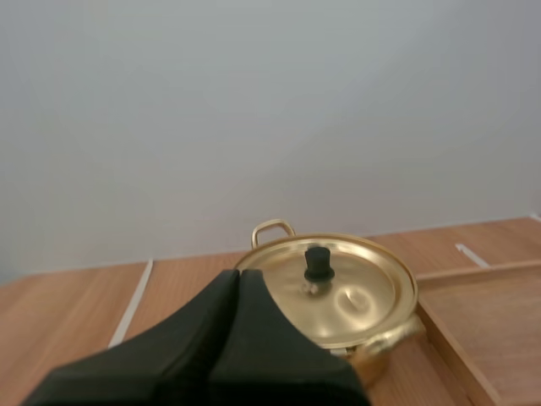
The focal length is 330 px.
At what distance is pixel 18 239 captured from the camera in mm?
469

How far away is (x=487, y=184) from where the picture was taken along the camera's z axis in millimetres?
508

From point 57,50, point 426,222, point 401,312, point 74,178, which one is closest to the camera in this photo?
point 401,312

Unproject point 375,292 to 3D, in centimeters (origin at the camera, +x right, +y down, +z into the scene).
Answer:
(8.5, 7.7, 27.9)

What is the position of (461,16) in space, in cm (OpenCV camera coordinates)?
(23.4, -23.6, 41.2)

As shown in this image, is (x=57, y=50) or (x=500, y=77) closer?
(x=57, y=50)

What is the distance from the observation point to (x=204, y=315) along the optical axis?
8.2 cm

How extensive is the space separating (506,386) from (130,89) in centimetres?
48.6

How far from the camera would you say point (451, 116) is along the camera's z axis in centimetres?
46.1

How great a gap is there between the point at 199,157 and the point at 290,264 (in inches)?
8.21

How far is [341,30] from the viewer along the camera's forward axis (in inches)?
15.95

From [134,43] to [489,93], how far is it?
47.3 centimetres

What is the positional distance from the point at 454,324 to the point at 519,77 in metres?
0.358

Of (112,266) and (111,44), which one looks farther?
(112,266)

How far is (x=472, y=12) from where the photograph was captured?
16.22 inches

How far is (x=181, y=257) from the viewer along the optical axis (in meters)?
0.505

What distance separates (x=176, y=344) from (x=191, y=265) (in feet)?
1.423

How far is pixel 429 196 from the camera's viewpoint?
506 millimetres

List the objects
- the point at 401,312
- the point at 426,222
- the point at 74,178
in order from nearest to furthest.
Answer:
1. the point at 401,312
2. the point at 74,178
3. the point at 426,222

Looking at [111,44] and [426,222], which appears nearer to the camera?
[111,44]

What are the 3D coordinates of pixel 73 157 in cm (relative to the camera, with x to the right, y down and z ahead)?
(-26.9, -5.9, 43.3)

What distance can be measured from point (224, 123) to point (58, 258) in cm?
32.3

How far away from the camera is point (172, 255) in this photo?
502mm
